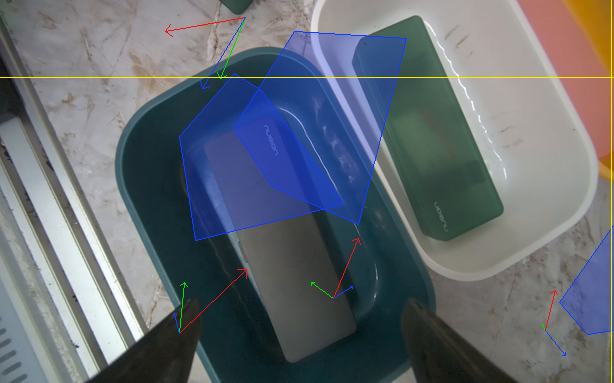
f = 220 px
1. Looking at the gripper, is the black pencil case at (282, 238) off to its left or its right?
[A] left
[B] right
A
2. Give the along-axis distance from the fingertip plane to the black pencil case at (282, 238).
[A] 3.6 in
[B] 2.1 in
A
